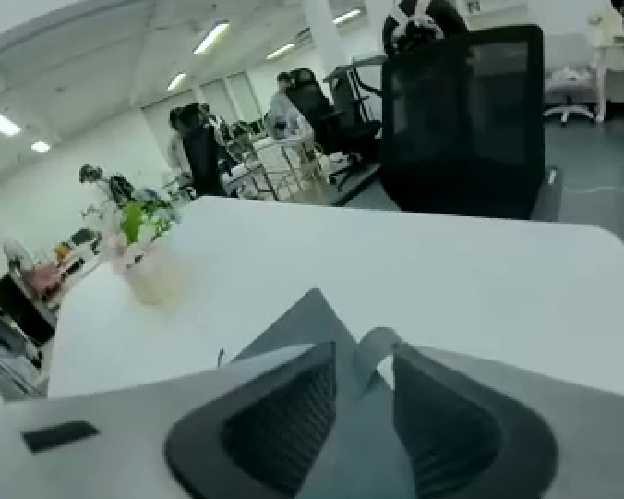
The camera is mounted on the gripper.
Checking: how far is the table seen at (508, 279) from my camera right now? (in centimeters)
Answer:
approx. 22.7 cm
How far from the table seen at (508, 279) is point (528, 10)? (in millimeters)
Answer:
approx. 3257 mm
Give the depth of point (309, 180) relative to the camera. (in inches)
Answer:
approx. 119.1 in
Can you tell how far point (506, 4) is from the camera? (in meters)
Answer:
approx. 1.659 m
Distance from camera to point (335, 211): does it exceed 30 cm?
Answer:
yes
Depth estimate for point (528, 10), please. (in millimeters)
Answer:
approx. 1541 mm
